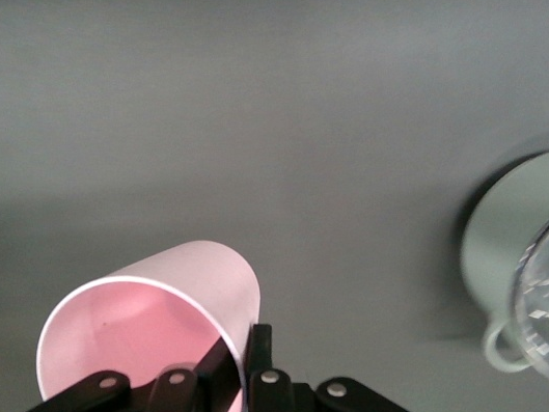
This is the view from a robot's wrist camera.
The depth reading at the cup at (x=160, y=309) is 21.8 cm.
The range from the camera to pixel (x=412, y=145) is 49.5 cm.
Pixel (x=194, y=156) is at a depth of 49.4 cm.
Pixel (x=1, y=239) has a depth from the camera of 52.5 cm.
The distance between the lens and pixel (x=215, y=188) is 50.8 cm.
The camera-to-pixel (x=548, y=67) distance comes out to 47.0 cm.
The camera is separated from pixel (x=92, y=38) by 44.9 cm.
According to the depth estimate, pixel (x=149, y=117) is 47.8 cm from the camera.
